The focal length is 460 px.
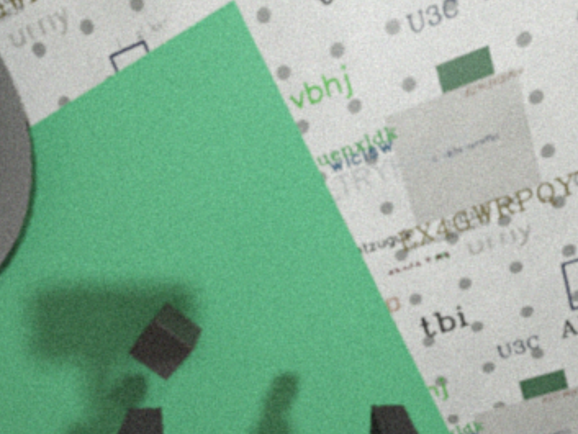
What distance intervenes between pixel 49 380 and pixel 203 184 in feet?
0.589

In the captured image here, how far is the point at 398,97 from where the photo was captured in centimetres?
27.0

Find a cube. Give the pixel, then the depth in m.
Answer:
[166, 341], 0.267 m

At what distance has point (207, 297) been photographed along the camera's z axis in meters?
0.293

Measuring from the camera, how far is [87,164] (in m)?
0.274

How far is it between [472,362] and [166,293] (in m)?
0.205

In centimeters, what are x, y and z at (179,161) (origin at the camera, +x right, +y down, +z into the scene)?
(-6.6, -3.3, 27.5)

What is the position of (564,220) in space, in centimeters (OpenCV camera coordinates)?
(16.1, 0.3, 28.6)

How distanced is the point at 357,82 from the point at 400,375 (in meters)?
0.187

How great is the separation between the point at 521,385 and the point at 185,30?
0.304 meters

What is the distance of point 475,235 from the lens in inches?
11.30

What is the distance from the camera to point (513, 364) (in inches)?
12.03

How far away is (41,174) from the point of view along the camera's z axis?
0.275 meters

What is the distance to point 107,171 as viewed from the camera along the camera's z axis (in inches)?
10.84

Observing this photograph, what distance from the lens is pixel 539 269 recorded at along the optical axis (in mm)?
292
